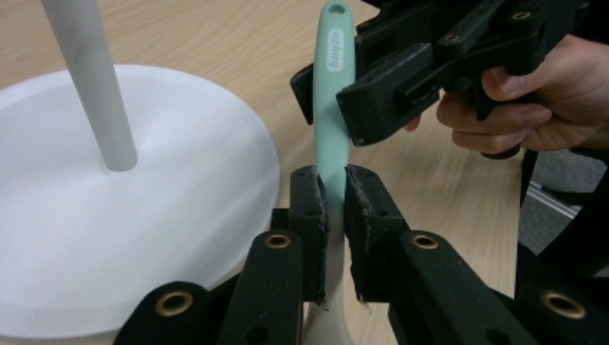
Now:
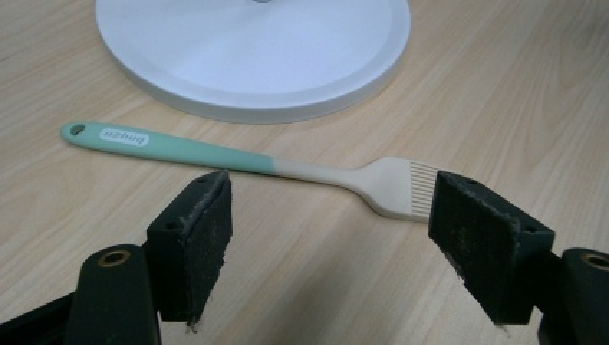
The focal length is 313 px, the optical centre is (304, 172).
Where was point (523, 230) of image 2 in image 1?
on the gripper
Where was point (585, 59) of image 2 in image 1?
[443, 201]
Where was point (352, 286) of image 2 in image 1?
out of view
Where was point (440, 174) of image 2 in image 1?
on the gripper
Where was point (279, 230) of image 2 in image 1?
out of view
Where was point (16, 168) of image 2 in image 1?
out of view
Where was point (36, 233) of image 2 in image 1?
out of view
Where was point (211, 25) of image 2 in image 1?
[55, 206]
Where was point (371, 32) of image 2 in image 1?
[240, 198]
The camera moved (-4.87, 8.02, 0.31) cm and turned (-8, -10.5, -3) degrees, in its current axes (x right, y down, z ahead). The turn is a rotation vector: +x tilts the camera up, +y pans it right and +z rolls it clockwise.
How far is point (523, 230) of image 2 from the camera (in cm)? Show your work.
In image 1: it moves with the camera, so can't triangulate
Estimated depth: about 6.6 cm
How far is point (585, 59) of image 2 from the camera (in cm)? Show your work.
In image 1: (443, 201)
Lens distortion: small
Corrected for the turn = (443, 201) rotated by (8, 10.5, 3) degrees = (517, 167)
Shift in y = 167 - 59 = 108 px
Pixels from centre = 167 - 172 = -5 px
Depth = (focal length * move down - pixels from centre * move ahead) / shift = (313 * 8.02 - (-5) * 0.31) / 108 = (2510.26 - (-1.55)) / 108 = 2511.81 / 108 = 23.3 cm
